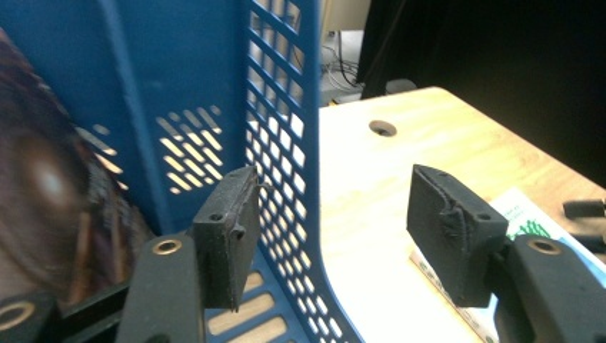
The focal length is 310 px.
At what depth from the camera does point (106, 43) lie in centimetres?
18.1

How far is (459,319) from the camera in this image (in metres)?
0.30

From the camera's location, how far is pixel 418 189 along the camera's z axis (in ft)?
0.32

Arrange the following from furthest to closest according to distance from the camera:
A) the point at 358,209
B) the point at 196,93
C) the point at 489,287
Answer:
the point at 358,209, the point at 196,93, the point at 489,287

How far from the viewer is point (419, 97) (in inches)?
24.79

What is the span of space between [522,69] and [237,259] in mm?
1519

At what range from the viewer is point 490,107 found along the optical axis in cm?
137.9

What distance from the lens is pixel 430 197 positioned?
0.293 ft

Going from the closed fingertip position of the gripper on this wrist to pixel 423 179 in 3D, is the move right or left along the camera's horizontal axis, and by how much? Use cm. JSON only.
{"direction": "right", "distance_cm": 2.7}

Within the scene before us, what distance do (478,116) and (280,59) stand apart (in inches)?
22.01

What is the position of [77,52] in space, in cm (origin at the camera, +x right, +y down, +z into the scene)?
(-13.1, -6.9, 17.7)

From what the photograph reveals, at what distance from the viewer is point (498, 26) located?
1.28 meters

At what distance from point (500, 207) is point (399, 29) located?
1294 millimetres

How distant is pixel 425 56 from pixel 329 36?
0.67 metres

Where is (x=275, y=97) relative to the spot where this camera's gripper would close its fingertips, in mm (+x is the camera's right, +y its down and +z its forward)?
(-28, -55, 88)

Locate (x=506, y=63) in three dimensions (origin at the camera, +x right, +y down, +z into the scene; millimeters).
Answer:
(842, -449, 1278)

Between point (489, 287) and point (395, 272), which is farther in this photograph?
point (395, 272)

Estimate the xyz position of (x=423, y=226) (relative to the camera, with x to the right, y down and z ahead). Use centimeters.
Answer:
(3.6, 1.7, 9.4)

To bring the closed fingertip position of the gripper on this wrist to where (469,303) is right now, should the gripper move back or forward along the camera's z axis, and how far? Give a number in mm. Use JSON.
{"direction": "back", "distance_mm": 37}

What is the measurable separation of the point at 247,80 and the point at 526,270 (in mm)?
210

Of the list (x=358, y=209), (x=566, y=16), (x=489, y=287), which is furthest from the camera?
(x=566, y=16)

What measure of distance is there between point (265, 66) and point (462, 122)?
501 millimetres

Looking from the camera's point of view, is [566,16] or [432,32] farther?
[432,32]

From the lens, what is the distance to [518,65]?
124.2 centimetres

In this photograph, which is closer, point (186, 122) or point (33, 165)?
point (33, 165)

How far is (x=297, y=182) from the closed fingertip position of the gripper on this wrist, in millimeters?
96

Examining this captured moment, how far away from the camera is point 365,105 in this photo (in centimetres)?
57.7
